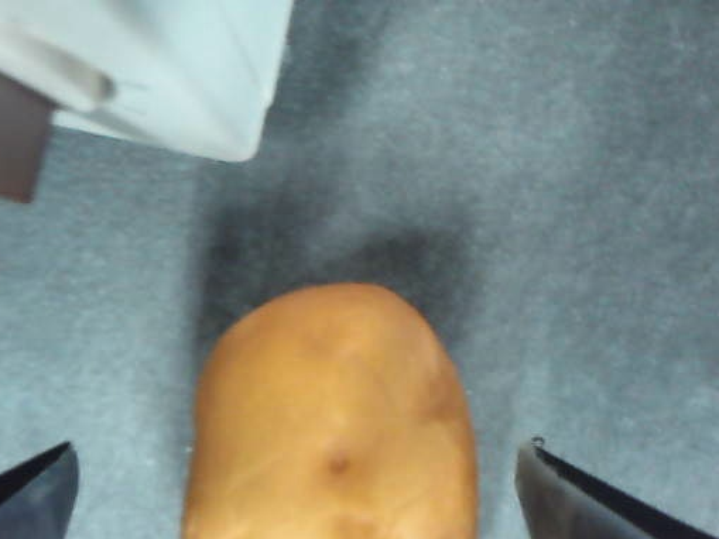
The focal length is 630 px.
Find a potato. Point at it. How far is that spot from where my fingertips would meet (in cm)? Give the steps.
Where the fingertips would meet: pixel (304, 459), depth ≈ 13.4 cm
Potato: pixel (329, 481), depth ≈ 10.3 cm
Forward = object depth − fingertip depth = 10.3 − 13.4 = -3.1 cm
Right of the fingertips ≈ 0.4 cm
Down from the fingertips ≈ -0.2 cm
Total distance = √(forward² + right² + down²) = √((-3.1)² + 0.4² + (-0.2)²) = 3.1 cm
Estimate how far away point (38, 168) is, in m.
0.099
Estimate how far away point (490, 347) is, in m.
0.158
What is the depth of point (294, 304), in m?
0.121
